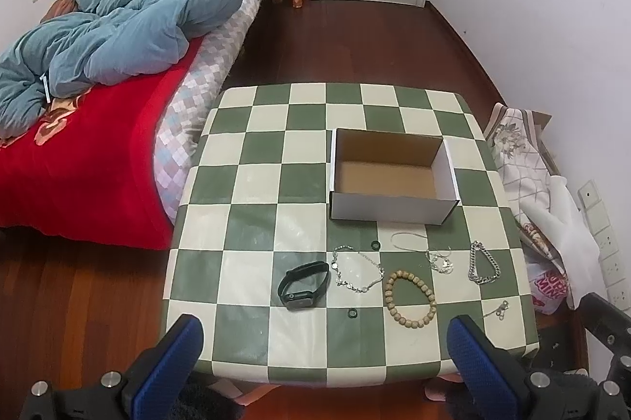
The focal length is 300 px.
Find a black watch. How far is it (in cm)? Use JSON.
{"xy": [298, 299], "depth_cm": 36.4}
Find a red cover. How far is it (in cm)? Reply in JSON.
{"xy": [86, 184], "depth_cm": 50.6}
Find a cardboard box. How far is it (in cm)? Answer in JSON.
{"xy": [387, 177], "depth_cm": 48.2}
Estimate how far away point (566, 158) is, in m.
0.799
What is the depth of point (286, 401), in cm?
70.1
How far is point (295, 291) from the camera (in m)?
0.395
